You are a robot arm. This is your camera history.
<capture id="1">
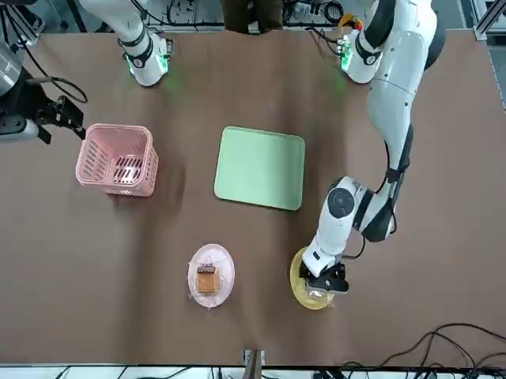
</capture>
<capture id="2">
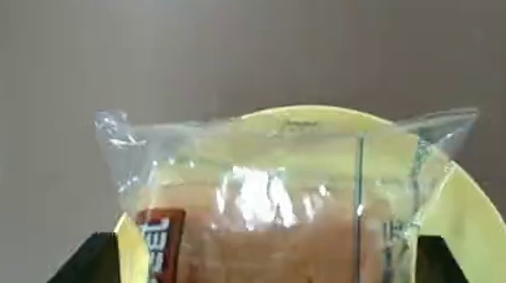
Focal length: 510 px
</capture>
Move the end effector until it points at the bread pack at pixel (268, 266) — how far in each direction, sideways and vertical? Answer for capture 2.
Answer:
The offset is 0.0cm to the left and 0.4cm down.
